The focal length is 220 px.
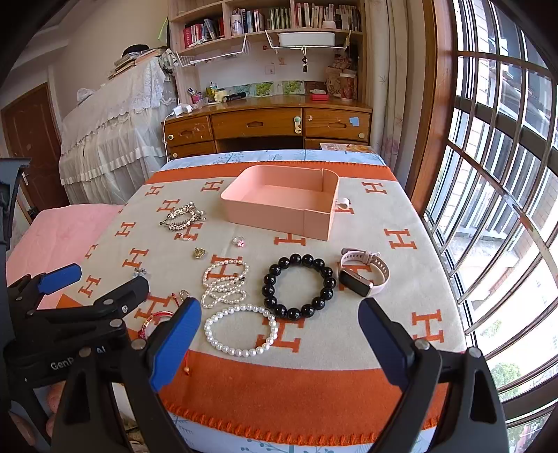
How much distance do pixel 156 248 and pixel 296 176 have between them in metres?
0.28

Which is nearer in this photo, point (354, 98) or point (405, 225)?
point (405, 225)

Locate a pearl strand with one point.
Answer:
(225, 282)

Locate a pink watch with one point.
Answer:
(363, 275)

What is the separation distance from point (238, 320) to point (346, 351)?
122 mm

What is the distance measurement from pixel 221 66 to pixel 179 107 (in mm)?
511

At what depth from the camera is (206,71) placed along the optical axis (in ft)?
3.80

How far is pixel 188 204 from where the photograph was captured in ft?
1.29

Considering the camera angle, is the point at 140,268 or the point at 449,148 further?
the point at 449,148

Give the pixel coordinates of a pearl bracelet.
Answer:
[241, 331]

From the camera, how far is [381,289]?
9.04 inches

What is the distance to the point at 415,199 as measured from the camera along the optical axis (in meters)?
0.81

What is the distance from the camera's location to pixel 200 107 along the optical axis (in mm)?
1121

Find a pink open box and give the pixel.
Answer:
(279, 206)

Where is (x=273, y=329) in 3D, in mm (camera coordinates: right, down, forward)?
(-7, 94, 210)

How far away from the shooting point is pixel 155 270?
28.4 centimetres

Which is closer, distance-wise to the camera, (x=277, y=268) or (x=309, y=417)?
(x=309, y=417)

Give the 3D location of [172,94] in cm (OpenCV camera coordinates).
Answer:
(-73.1, -99.6, 106.9)

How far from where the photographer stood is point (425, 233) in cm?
29.8

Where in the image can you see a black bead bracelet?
(300,286)

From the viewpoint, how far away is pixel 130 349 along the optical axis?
0.06m

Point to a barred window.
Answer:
[488,209]

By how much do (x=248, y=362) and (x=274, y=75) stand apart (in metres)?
1.62
